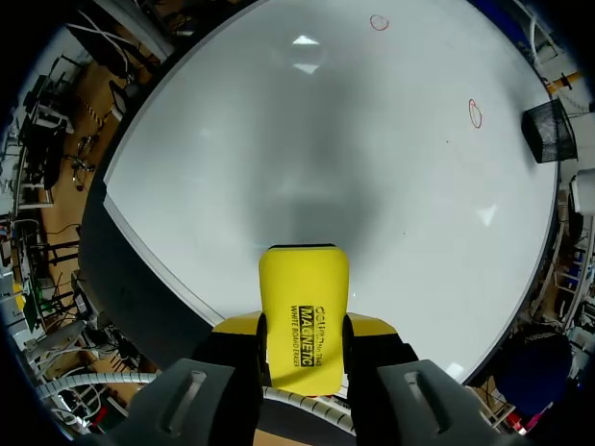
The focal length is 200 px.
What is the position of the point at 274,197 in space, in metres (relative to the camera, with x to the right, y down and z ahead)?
(-0.018, -0.020, 0.157)

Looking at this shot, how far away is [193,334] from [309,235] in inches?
6.27

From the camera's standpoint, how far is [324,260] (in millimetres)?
96

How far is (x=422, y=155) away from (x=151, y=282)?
29.4 cm

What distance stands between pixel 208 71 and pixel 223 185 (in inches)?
5.19

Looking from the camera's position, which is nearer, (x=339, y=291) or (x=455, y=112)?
(x=339, y=291)

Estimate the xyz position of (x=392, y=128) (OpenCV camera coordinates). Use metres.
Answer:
(0.082, -0.083, 0.148)

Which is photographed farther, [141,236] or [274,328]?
[141,236]

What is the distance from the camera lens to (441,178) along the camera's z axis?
0.487 feet

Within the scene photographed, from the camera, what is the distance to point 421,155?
0.148 metres

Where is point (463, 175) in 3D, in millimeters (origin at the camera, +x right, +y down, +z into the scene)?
(163, -49, 146)

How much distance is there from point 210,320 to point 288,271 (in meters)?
0.128

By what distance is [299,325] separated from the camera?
93 mm

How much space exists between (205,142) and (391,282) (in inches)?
8.05

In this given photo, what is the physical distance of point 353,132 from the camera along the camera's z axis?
15.1cm

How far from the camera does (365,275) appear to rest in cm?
15.7

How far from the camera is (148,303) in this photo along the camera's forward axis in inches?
6.69

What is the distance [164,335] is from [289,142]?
9.69 inches

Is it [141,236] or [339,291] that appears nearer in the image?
[339,291]

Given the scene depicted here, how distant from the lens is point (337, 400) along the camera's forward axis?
0.164m

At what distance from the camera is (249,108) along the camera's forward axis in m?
0.154
